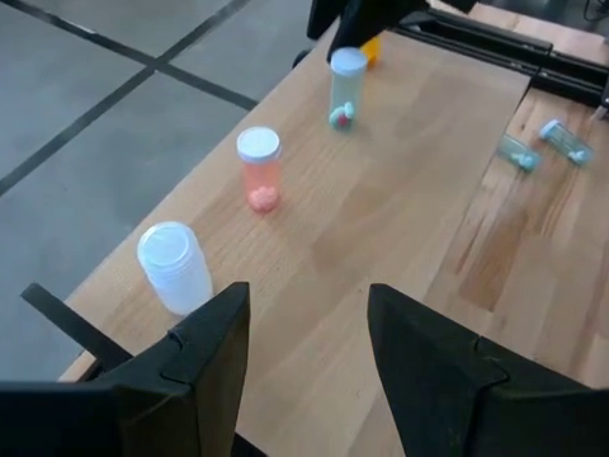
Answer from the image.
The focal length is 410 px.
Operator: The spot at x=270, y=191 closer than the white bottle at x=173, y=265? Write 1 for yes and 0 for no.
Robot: 0
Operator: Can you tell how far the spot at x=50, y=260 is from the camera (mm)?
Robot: 1359 mm.
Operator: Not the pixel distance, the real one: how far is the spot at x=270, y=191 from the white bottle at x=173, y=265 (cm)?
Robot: 9.8 cm.
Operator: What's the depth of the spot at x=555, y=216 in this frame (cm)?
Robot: 48.6 cm.
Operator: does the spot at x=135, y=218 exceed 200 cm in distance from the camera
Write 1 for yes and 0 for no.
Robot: 0
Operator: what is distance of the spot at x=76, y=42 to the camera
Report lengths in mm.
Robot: 2106 mm.
